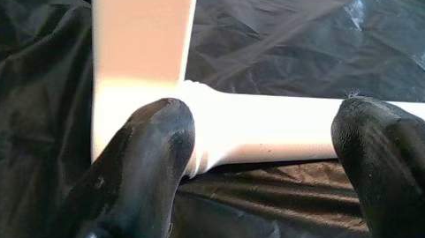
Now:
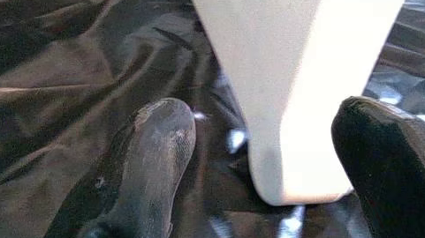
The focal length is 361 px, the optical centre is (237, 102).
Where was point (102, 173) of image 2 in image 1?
on the gripper
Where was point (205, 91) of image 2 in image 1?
hidden
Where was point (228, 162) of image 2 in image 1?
hidden
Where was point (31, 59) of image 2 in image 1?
out of view
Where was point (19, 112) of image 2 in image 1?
out of view
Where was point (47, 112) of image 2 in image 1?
out of view
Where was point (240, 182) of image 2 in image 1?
hidden
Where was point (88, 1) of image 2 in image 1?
out of view
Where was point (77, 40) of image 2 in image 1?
out of view
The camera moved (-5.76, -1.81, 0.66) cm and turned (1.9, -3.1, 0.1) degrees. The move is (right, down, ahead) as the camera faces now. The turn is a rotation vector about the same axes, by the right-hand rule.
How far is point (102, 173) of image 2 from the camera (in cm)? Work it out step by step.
Match in image 1: it moves with the camera, so can't triangulate
Estimated depth: about 6.7 cm
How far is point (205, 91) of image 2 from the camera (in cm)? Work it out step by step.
Match in image 1: hidden, so can't triangulate
Estimated depth: about 28.1 cm
